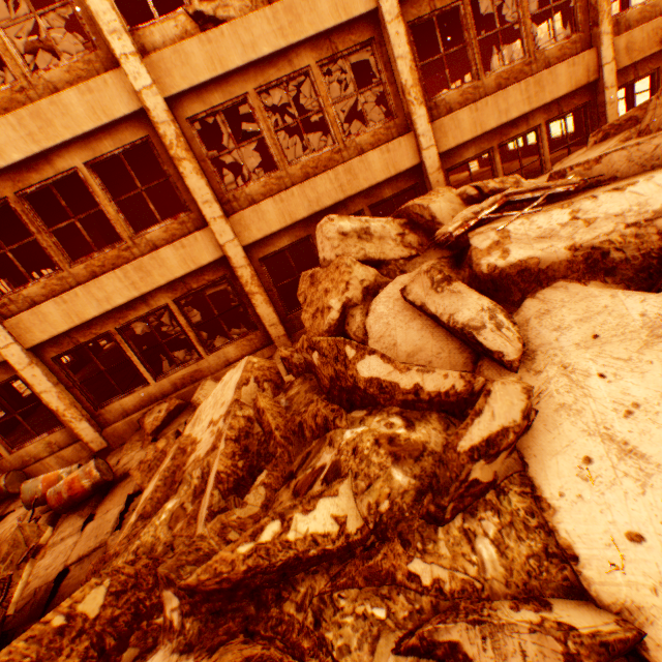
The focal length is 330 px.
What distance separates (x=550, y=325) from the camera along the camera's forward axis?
3795 mm

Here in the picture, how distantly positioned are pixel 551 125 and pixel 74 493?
37918 mm

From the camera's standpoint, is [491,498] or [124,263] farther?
[124,263]

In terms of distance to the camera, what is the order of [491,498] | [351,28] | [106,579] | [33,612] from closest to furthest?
[491,498] → [106,579] → [33,612] → [351,28]

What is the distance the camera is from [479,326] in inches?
154

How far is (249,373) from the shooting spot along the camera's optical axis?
5105 millimetres

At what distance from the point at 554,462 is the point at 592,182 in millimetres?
4258

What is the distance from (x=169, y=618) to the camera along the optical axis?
2.37 meters

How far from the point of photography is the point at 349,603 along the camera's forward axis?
247 centimetres

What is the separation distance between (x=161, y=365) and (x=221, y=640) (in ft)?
32.6

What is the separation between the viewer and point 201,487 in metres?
4.21

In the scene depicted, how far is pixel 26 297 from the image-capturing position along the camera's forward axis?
22.4 ft

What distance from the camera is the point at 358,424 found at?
354cm

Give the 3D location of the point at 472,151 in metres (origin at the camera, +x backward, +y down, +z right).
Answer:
(-8.05, -4.37, 3.44)

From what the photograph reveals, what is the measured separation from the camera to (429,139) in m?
7.54

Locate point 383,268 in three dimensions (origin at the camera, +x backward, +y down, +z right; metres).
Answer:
(-6.39, -1.21, 1.01)

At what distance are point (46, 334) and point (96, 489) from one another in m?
3.42

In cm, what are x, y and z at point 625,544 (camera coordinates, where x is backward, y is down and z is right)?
(-232, 150, 206)

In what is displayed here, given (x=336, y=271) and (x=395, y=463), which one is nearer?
(x=395, y=463)

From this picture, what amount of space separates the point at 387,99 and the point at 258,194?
3.57 m

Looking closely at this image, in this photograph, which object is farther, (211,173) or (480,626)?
(211,173)

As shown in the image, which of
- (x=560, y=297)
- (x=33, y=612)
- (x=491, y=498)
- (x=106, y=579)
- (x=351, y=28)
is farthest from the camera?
(x=351, y=28)

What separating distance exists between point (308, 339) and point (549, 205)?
13.3ft
